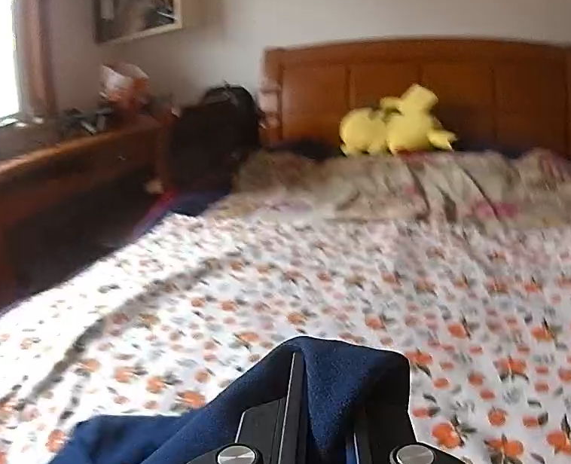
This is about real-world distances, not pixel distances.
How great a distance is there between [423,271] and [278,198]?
74.8cm

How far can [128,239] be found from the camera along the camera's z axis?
135.2 centimetres

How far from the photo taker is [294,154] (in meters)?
1.936

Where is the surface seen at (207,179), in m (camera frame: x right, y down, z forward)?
(-0.295, -0.198, 1.728)

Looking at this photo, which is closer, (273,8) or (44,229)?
(44,229)

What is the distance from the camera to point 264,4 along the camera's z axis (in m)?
2.107

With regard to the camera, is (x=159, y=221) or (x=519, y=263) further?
(x=159, y=221)

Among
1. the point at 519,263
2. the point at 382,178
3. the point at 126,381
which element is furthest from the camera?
the point at 382,178

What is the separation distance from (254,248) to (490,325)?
595mm

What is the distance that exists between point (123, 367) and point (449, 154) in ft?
4.495

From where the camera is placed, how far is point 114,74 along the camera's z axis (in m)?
2.083

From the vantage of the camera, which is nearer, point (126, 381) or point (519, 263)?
point (126, 381)

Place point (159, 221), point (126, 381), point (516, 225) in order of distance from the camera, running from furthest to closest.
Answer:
point (159, 221), point (516, 225), point (126, 381)

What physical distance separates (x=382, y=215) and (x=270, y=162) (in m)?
0.716

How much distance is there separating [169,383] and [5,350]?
38.2 cm

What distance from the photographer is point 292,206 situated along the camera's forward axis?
1481mm

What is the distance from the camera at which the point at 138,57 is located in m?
2.445

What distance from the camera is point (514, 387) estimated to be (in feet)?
1.762

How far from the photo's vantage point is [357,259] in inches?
39.96

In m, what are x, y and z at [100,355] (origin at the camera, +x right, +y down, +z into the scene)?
(-0.318, 0.206, 0.725)

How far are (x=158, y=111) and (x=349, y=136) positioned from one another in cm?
114.6

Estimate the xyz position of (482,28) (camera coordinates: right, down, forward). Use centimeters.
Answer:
(84.9, -91.3, 177.0)

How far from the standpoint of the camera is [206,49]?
2292 millimetres
